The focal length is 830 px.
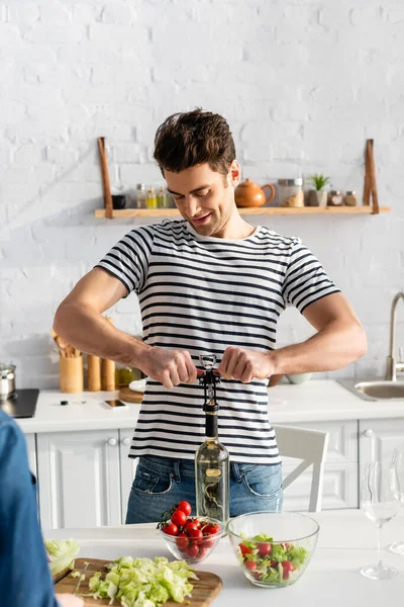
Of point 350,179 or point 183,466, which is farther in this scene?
point 350,179

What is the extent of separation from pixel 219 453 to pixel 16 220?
7.52 feet

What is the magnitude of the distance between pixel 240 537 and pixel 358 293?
2.53 m

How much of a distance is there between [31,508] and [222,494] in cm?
97

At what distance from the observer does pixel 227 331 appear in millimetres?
2102

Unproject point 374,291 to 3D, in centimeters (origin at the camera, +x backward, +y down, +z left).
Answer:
(-401, -6, -83)

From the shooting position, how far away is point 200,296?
2.13 meters

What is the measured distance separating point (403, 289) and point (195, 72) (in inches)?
56.1

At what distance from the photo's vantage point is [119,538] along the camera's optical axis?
1875 mm

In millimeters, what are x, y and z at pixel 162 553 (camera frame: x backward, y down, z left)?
(-1778, 533, 85)

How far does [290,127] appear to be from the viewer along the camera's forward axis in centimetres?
388

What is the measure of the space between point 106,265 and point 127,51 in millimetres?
1920

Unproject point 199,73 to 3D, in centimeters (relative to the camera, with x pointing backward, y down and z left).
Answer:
(-380, -105, 1)

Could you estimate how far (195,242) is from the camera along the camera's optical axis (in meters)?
2.21

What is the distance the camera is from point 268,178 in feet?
12.8

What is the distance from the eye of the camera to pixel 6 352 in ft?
12.5

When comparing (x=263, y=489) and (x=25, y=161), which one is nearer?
(x=263, y=489)

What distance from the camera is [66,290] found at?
150 inches

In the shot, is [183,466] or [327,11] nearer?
[183,466]

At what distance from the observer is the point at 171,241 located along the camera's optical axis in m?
2.21

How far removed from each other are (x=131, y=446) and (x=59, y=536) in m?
0.34
